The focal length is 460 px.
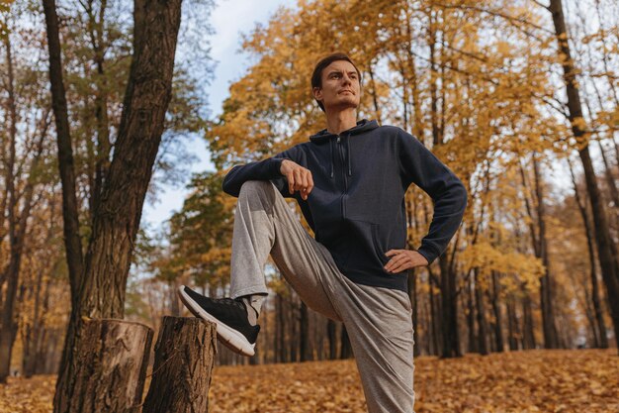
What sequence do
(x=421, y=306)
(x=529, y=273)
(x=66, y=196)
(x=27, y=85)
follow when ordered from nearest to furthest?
(x=66, y=196), (x=27, y=85), (x=529, y=273), (x=421, y=306)

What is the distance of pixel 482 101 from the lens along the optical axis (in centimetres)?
782

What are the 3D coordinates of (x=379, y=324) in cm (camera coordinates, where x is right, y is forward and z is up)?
(34, 224, -58)

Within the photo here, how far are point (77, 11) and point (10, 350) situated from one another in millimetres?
11079

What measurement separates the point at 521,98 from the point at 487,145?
0.89 m

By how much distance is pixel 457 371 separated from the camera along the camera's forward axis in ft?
30.2

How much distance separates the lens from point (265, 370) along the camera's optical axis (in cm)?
1409

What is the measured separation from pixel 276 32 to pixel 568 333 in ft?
109

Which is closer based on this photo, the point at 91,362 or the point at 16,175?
the point at 91,362

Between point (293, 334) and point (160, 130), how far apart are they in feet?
79.4

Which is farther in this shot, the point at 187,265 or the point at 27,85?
the point at 187,265

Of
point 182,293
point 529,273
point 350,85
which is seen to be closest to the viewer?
point 182,293

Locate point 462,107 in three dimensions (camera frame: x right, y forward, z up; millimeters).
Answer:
(2786, 8352, 1803)

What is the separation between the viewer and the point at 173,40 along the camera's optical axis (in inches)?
197

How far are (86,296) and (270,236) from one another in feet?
10.2

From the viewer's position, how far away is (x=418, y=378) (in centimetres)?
852

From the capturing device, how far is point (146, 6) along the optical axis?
5.01 m

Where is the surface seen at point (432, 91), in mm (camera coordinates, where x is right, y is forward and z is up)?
(2745, 10211, 2557)

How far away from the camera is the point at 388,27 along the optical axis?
8.20 meters

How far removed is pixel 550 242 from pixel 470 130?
24610 mm

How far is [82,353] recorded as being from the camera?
238 centimetres

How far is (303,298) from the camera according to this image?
8.13 feet
